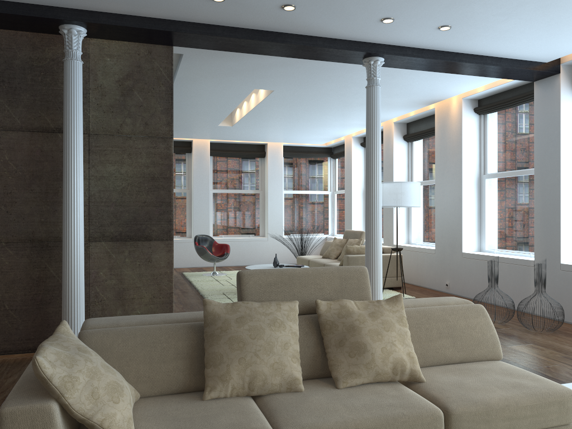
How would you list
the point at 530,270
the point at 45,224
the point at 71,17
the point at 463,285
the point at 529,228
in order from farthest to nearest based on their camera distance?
the point at 463,285 > the point at 529,228 > the point at 530,270 > the point at 45,224 > the point at 71,17

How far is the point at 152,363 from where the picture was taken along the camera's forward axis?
2.38m

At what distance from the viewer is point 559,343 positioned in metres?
4.78

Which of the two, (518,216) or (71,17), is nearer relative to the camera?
(71,17)

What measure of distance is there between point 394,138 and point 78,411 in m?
8.42

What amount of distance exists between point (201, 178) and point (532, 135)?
732 cm

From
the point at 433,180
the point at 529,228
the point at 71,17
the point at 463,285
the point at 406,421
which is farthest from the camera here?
the point at 433,180

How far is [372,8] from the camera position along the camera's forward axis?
420 centimetres

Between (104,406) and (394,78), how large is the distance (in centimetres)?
553

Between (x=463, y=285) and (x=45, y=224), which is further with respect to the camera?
(x=463, y=285)

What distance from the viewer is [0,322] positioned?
4.41m

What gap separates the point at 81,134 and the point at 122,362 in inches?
105

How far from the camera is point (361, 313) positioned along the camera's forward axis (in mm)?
2687

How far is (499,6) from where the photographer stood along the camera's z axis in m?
4.17

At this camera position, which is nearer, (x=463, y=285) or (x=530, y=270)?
(x=530, y=270)

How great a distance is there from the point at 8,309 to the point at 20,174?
1.21m

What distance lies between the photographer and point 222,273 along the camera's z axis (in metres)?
10.3

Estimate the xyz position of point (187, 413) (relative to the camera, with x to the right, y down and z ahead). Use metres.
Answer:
(-0.43, 0.86, 2.15)

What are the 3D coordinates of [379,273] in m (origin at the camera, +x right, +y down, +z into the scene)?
(0.98, 0.62, 5.20)

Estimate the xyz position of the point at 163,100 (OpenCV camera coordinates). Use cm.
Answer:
(-119, -112, 484)

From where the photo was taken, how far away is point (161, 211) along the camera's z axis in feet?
15.8

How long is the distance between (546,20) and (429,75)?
1847 mm

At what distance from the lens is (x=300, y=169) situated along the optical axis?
12.8 meters
